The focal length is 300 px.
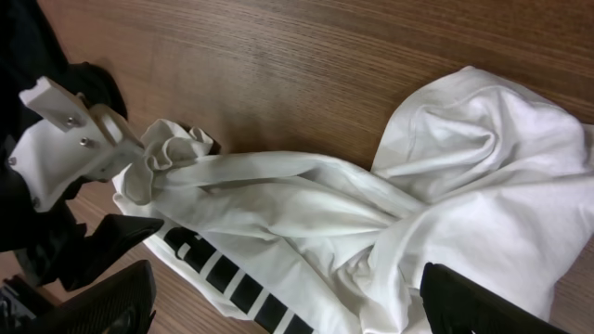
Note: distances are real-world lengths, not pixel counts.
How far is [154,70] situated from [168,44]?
3.3 cm

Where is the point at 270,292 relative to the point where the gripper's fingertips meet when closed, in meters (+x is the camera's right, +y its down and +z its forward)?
(-0.021, 0.078, 0.173)

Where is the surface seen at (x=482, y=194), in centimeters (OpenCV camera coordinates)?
(12.9, 1.9, 20.5)

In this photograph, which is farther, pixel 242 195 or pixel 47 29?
pixel 47 29

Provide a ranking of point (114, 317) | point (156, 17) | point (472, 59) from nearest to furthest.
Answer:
point (114, 317) < point (472, 59) < point (156, 17)

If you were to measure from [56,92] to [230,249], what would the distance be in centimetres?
18.1

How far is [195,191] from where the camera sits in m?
0.297

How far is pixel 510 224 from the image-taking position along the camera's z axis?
19.8cm

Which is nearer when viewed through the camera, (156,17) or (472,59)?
(472,59)

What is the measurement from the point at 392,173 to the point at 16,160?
0.263 metres

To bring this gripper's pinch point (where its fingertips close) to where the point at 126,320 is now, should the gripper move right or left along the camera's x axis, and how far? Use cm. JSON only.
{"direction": "left", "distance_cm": 4.5}

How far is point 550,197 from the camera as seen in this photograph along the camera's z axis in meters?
0.193

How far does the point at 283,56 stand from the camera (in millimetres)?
269

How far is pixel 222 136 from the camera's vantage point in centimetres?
30.7

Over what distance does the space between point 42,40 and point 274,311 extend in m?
0.432

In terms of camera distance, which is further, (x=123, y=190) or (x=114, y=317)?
(x=123, y=190)

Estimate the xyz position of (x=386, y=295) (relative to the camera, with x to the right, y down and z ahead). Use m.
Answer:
(0.072, 0.101, 0.233)

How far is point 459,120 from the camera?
0.215m

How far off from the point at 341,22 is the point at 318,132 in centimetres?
9.2

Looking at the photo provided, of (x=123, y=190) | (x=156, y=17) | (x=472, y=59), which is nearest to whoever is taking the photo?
(x=472, y=59)

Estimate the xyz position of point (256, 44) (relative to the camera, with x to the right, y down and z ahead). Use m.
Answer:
(-0.035, -0.112, 0.278)

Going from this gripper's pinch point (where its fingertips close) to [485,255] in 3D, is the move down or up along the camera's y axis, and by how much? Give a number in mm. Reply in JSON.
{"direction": "down", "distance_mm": 27}

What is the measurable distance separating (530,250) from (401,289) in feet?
0.293

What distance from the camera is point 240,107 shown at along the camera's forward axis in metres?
0.294

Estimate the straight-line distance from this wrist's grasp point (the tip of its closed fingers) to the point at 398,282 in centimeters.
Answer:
16.5

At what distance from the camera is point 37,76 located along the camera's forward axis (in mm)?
400

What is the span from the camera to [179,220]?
0.294 meters
